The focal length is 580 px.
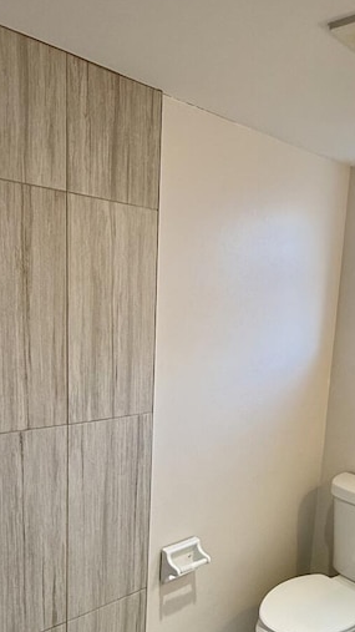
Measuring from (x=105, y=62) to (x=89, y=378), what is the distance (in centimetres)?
81

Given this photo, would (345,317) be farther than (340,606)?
Yes

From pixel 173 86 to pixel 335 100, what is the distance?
0.45 metres

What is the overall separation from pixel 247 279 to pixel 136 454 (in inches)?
29.4

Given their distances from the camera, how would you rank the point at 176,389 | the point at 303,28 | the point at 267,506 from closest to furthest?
the point at 303,28
the point at 176,389
the point at 267,506

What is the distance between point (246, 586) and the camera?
89.0 inches

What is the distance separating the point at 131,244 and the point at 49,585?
100 centimetres

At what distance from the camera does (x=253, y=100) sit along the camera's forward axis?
1.78 m

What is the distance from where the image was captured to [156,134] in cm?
181

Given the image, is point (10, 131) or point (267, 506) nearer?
point (10, 131)

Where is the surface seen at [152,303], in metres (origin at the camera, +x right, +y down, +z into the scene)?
(-0.07, -0.02, 1.83)

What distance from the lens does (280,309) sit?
227cm

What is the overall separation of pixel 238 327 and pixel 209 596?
1.04 m

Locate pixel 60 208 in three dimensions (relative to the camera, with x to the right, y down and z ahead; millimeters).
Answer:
(-290, -256, 1609)

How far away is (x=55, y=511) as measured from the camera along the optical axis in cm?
161

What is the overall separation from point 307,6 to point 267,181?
0.99 m

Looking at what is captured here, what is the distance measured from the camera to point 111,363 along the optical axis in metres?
1.73

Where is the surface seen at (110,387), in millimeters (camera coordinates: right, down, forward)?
(-192, 220, 1727)

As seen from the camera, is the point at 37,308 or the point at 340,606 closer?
the point at 37,308

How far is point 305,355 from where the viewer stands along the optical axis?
2.43 m

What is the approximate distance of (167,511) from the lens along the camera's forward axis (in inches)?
76.0

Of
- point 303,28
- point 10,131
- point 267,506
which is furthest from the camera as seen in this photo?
point 267,506

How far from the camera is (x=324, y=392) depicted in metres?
2.56
